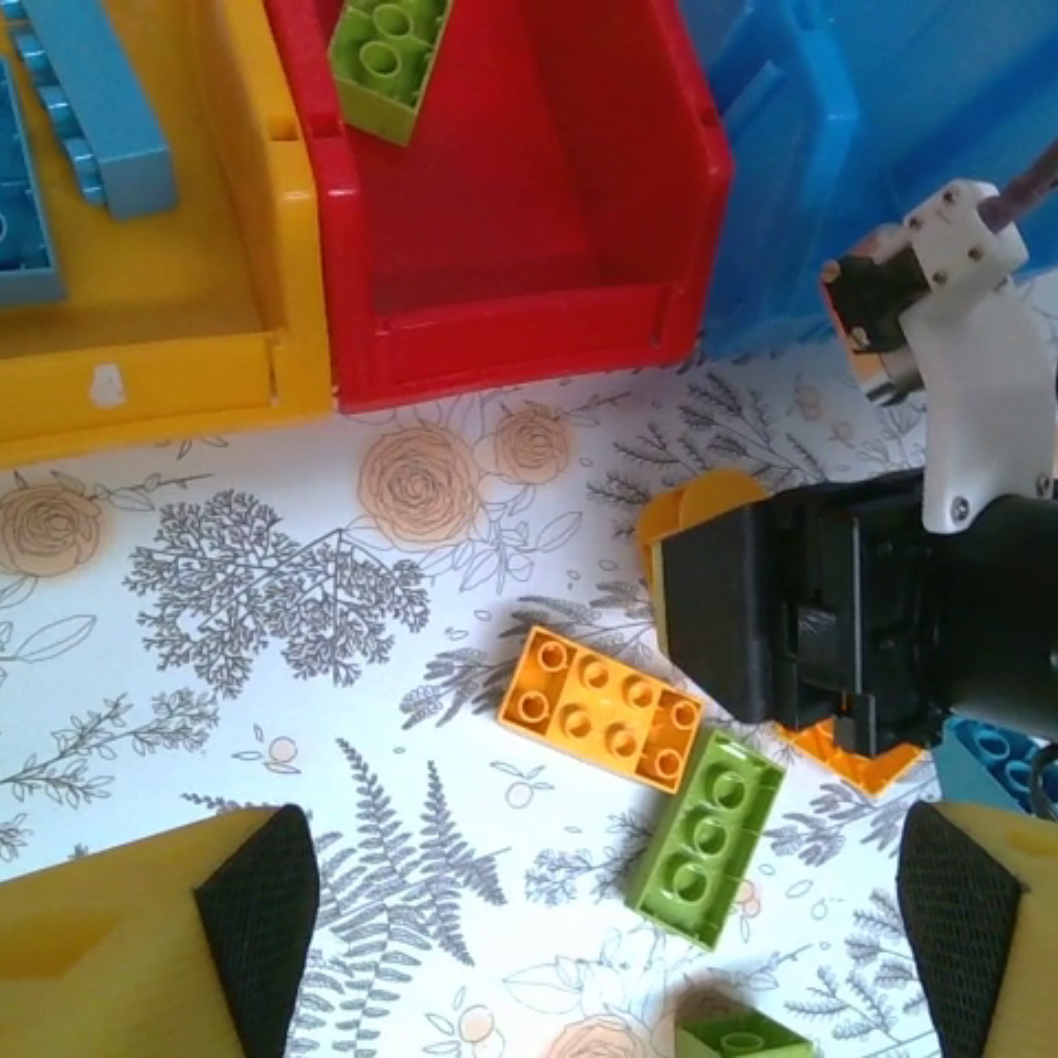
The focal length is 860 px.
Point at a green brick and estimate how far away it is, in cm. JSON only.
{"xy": [708, 827], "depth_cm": 28.6}
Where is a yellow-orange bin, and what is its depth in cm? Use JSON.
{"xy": [102, 375], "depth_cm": 21.1}
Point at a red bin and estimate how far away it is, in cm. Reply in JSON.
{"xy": [521, 265], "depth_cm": 30.5}
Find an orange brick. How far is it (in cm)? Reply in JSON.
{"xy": [605, 706], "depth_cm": 26.8}
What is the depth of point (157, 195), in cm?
25.3
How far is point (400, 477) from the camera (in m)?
0.278
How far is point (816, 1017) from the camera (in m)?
0.295
